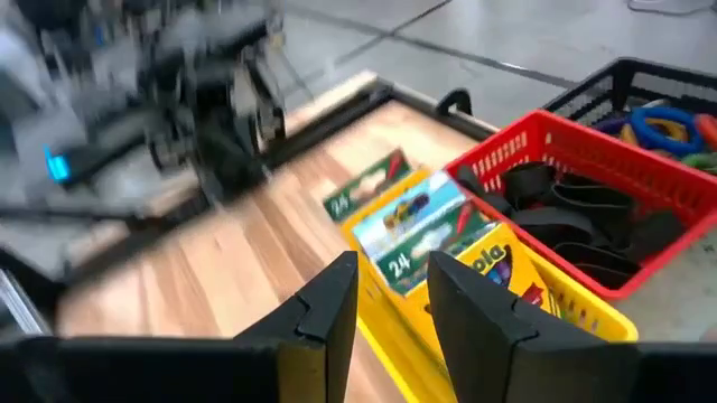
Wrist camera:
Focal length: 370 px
fingertips → the black basket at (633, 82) (cm): 34.9
